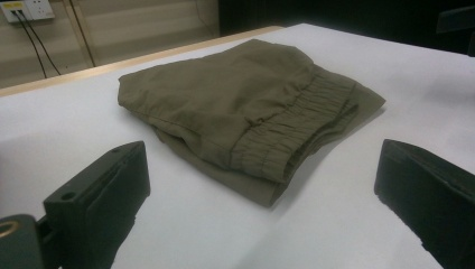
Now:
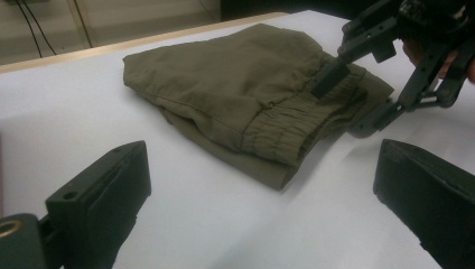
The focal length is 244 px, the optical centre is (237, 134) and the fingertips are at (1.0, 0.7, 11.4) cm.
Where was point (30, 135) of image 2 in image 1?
[26, 157]
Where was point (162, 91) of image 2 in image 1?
[153, 110]
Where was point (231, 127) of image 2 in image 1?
[219, 145]
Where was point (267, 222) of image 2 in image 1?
[256, 240]
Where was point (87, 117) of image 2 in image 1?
[82, 138]
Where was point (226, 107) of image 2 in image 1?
[215, 125]
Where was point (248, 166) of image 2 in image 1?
[237, 183]
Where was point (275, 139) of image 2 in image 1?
[261, 156]
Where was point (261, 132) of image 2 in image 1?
[248, 150]
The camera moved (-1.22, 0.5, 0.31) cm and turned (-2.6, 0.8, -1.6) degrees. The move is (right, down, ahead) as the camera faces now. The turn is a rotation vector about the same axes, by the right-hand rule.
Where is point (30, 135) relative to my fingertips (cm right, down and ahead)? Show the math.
Same point in image 1: (26, 157)
Lens distortion: small
Without the rotation = (26, 157) rotated by (2.6, -0.8, 1.6) degrees = (20, 140)
Shift in x = 20 - 30 = -10 px
Pixels from centre = 20 - 237 = -217 px
Depth = (focal length * move right - pixels from centre * move ahead) / shift = (244 * (-1.22) - (-217) * 0.31) / (-10) = (-297.68 - (-67.27)) / (-10) = -230.41 / (-10) = 23.0 cm
Right of the camera: about -19.7 cm
Down from the camera: about 0.0 cm
Offset = (right, down, depth) - fingertips = (-19.7, 0.0, 23.0) - (1.0, 0.7, 11.4) = (-20.7, -0.7, 11.6) cm
Between the fingers? no
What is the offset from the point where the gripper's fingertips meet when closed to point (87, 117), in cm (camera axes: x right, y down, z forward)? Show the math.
Same point in image 1: (82, 138)
Lens distortion: small
Without the rotation = (82, 138) rotated by (2.6, -0.8, 1.6) degrees = (77, 122)
Shift in x = 77 - 87 = -10 px
Pixels from centre = 77 - 237 = -160 px
Depth = (focal length * move right - pixels from centre * move ahead) / shift = (244 * (-1.22) - (-160) * 0.31) / (-10) = (-297.68 - (-49.6)) / (-10) = -248.08 / (-10) = 24.8 cm
Right of the camera: about -15.4 cm
Down from the camera: about -1.8 cm
Offset = (right, down, depth) - fingertips = (-15.4, -1.8, 24.8) - (1.0, 0.7, 11.4) = (-16.4, -2.5, 13.4) cm
Between the fingers? no
